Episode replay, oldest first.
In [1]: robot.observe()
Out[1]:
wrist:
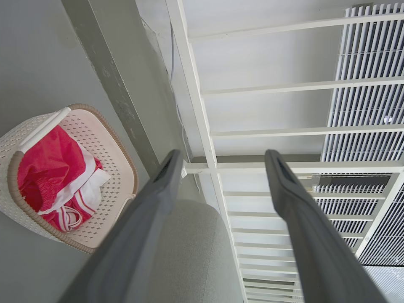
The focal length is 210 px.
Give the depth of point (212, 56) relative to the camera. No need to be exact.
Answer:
36 inches.
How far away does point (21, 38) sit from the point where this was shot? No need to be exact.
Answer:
17 inches.
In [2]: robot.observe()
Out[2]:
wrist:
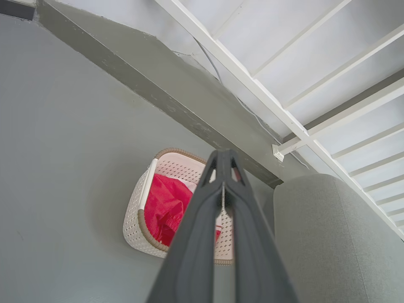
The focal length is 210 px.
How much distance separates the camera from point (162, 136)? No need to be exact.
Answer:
27 inches.
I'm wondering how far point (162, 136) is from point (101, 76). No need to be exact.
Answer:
10 inches.
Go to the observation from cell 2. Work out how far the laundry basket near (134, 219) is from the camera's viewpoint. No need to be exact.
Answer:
16 inches.
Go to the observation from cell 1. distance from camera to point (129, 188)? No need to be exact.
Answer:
22 inches.
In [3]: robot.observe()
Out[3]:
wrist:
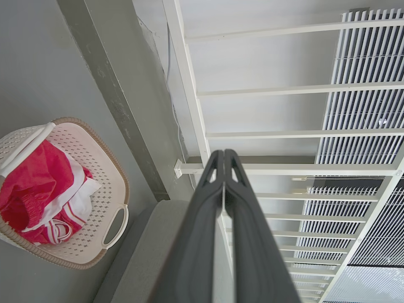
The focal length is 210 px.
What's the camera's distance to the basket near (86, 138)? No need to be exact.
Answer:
18 inches.
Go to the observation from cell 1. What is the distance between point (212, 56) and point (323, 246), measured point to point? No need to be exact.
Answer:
38 inches.
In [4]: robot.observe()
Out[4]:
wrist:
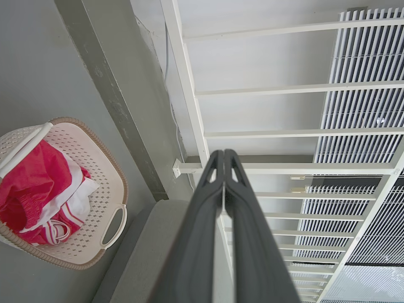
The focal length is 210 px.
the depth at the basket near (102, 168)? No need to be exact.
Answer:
21 inches.
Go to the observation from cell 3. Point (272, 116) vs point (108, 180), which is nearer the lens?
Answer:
Point (108, 180).
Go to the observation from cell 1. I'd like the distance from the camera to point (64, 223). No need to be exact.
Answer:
19 inches.
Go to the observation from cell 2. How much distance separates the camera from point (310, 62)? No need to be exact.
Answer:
35 inches.
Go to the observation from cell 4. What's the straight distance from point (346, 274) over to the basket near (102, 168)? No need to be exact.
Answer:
76 inches.
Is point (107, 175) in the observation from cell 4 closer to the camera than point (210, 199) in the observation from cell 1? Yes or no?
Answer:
Yes.
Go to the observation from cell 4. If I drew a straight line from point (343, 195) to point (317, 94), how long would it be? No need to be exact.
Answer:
20 inches.
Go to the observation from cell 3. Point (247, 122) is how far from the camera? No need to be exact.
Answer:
43 inches.
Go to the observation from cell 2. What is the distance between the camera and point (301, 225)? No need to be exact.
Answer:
23 inches.
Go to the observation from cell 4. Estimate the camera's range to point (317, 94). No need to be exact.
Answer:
36 inches.
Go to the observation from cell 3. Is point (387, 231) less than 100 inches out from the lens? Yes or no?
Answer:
Yes.
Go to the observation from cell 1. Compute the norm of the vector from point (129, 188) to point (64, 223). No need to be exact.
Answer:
6 inches.
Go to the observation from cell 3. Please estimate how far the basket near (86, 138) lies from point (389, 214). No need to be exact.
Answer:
62 inches.
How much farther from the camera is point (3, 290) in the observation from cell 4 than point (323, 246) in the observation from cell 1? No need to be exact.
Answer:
13 inches.
